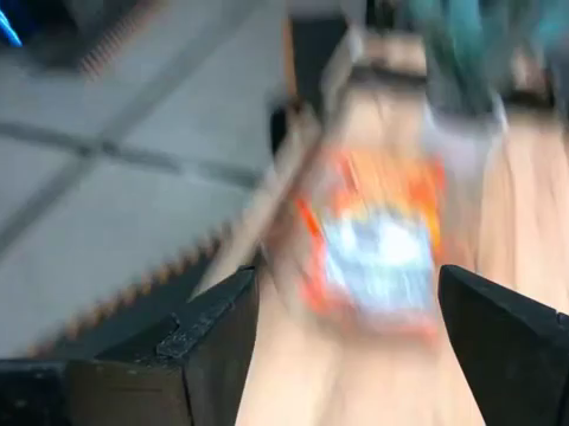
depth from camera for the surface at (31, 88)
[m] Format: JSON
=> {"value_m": 2.27}
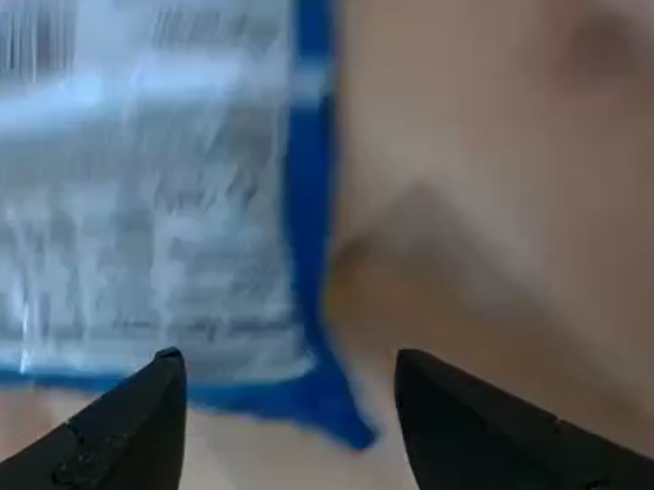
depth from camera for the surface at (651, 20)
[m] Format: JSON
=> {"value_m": 0.11}
